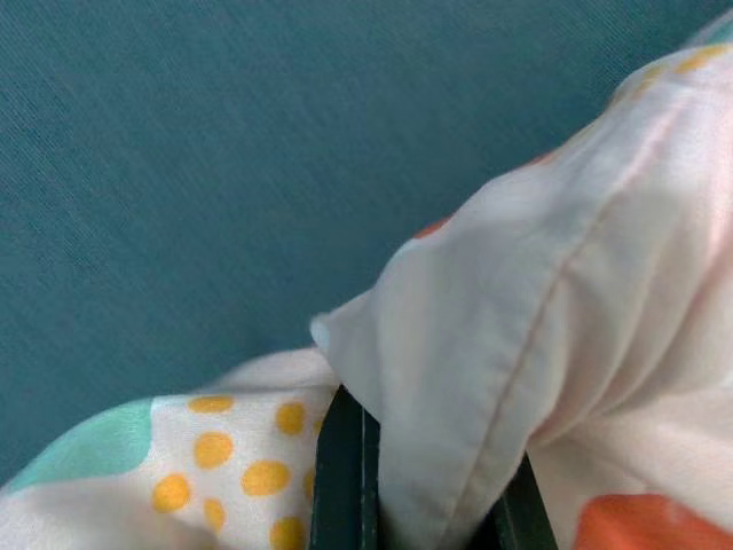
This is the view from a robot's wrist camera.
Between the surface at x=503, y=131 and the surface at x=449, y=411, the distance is 14.8 cm.
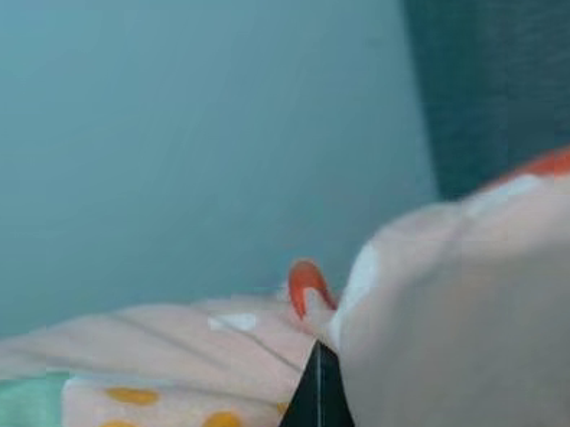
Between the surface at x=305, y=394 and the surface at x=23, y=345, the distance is 9.2 cm.
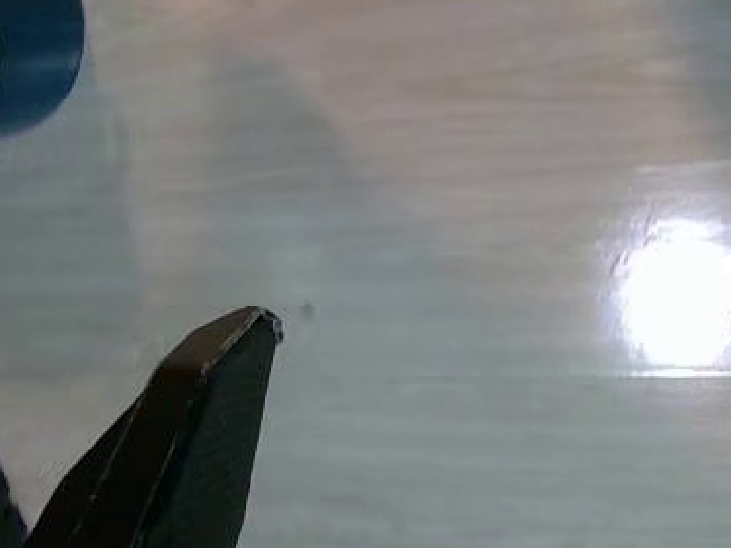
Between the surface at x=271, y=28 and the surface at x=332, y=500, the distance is 42.5 cm.
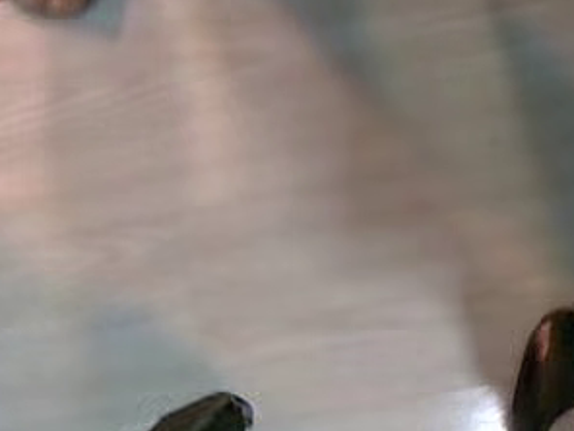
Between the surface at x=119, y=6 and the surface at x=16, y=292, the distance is 23.8 cm.
